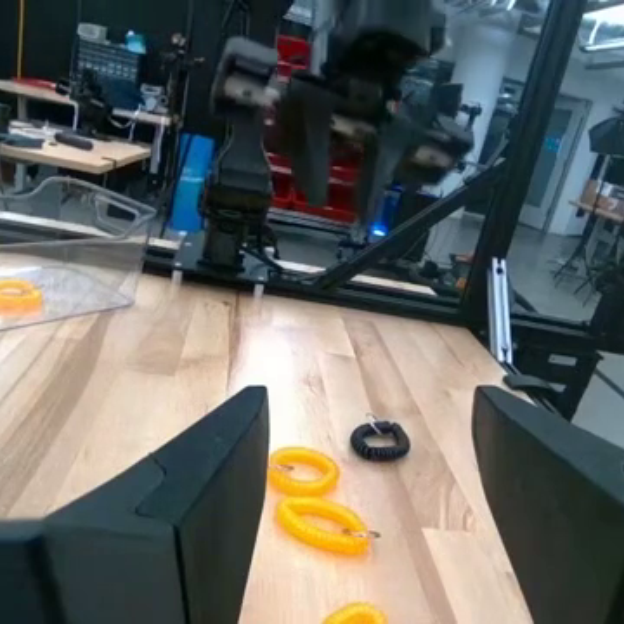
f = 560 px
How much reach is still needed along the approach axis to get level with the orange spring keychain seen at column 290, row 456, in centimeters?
roughly 26.4 centimeters
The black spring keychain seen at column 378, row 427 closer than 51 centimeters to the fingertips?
yes
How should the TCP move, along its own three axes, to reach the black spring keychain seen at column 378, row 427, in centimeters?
right: 3.6 centimeters; down: 19.8 centimeters; forward: 32.3 centimeters
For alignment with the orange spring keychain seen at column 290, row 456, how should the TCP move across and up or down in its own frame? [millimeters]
left: 36 millimeters; down: 187 millimeters
